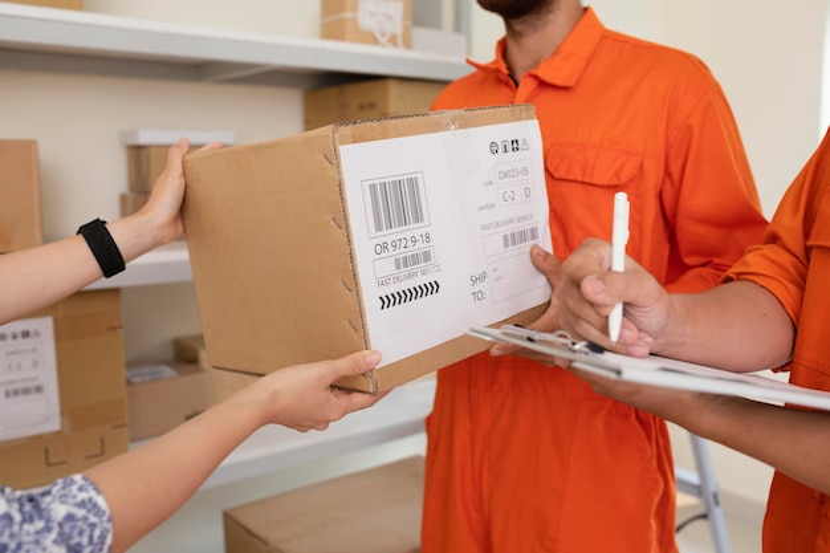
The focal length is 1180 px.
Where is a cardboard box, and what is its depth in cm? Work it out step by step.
Pixel: (369, 240)
Endpoints: (194, 277), (546, 206)
Span in pixels = √((546 − 194)² + (277 − 206)²) = 359 px
Real span ≈ 39.9 cm
Depth = focal length × real span / span in pixels = 1180 × 39.9 / 359 = 131.1 cm
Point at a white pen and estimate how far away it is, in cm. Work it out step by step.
Pixel: (618, 256)
Endpoints: (614, 342), (622, 192)
Span in pixels = √((622 − 614)² + (342 − 192)²) = 150 px
Real span ≈ 14.3 cm
Depth = focal length × real span / span in pixels = 1180 × 14.3 / 150 = 112.5 cm
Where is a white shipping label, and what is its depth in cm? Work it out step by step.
Pixel: (446, 232)
Endpoints: (385, 362), (501, 123)
Span in pixels = √((501 − 385)² + (362 − 123)²) = 266 px
Real span ≈ 29.6 cm
Depth = focal length × real span / span in pixels = 1180 × 29.6 / 266 = 131.3 cm
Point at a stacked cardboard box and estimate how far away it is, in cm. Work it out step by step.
Pixel: (369, 100)
Endpoints: (305, 109), (446, 85)
Span in pixels = √((446 − 305)² + (109 − 85)²) = 143 px
Real span ≈ 27.6 cm
Depth = focal length × real span / span in pixels = 1180 × 27.6 / 143 = 227.7 cm
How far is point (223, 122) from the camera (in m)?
2.41
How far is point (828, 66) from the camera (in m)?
2.64
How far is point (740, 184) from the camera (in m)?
1.57
